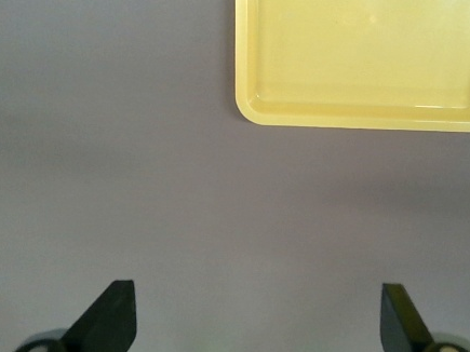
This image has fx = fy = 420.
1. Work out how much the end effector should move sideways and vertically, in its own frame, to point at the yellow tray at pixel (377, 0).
12.1 cm to the right / 18.8 cm up
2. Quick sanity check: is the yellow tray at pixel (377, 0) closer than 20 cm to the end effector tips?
no
